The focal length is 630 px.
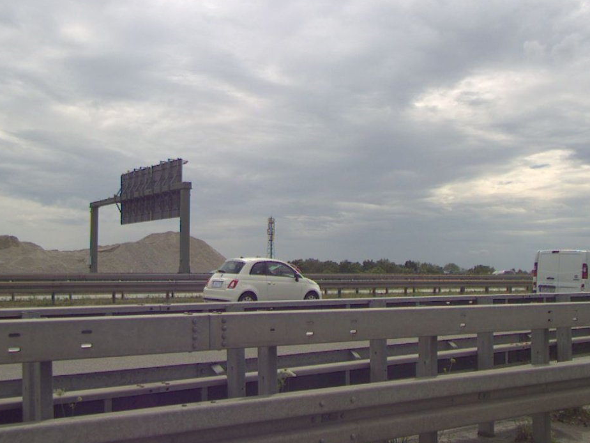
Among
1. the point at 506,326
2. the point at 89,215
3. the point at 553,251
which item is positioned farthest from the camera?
the point at 89,215

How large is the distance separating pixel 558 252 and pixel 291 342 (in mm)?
19672

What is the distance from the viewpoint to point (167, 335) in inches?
122

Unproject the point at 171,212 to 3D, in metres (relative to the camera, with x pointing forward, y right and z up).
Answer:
(45.43, -9.14, 0.65)

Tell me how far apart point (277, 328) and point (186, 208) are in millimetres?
40663

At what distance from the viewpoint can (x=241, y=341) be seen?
132 inches

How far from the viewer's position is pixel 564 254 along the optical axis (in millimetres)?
21419

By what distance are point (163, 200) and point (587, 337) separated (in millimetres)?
41091

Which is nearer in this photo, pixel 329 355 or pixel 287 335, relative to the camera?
pixel 287 335

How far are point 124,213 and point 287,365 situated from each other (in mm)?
48248

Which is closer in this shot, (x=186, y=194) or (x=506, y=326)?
(x=506, y=326)

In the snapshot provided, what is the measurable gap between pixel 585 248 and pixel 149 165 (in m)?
33.7

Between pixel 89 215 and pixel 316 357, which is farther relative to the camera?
pixel 89 215

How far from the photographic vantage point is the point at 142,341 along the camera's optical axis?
3.02 meters

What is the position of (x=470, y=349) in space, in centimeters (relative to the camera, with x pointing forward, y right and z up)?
(572, 152, -108)

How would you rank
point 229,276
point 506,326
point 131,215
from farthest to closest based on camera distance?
point 131,215 → point 229,276 → point 506,326

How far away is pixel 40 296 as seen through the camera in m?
17.8

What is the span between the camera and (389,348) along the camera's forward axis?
18.4ft

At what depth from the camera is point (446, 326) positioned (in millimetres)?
4386

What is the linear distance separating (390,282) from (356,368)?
75.7ft

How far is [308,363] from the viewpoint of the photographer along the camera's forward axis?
4.66 meters

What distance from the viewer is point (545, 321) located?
5064 millimetres

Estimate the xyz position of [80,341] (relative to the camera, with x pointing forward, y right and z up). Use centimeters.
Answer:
(278, -99, -53)
